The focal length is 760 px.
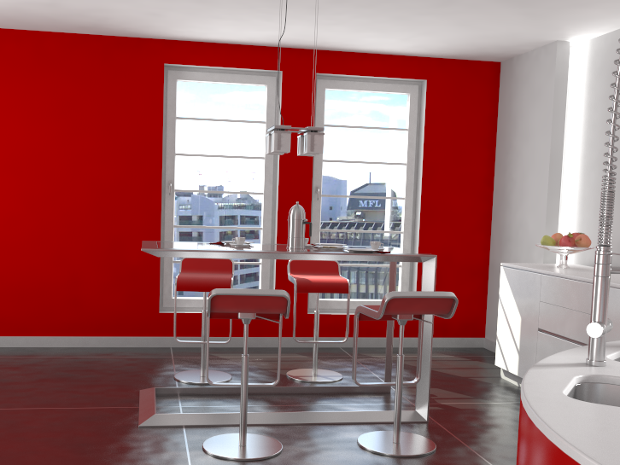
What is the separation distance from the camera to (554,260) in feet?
20.1

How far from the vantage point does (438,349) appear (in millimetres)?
6873

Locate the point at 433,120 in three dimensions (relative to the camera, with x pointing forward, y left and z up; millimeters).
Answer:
(6863, -1095, 993)

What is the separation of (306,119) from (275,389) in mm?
2594

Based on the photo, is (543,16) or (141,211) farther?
(141,211)

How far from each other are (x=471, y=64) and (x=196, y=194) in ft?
8.90

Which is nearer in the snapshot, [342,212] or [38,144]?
[38,144]

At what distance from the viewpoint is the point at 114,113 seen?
20.6 feet

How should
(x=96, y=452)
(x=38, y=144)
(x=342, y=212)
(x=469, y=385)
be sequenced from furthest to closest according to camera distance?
(x=342, y=212)
(x=38, y=144)
(x=469, y=385)
(x=96, y=452)

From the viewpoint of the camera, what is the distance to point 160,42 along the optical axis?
633 centimetres

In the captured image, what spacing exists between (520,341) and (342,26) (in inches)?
104

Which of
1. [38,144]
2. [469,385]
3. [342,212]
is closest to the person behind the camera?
[469,385]

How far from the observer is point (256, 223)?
22.0 feet

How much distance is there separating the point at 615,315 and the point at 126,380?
3170 mm

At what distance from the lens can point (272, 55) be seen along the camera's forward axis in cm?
653

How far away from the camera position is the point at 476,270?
7018mm

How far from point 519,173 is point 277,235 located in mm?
2127

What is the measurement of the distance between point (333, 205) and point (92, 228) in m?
2.11

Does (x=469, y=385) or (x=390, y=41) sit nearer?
(x=469, y=385)

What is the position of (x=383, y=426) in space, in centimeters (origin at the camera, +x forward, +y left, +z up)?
(438, -42, -113)

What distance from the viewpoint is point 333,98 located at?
22.3 feet

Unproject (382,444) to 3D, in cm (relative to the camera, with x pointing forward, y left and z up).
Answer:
(399, -38, -113)

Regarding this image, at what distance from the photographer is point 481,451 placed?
3996mm
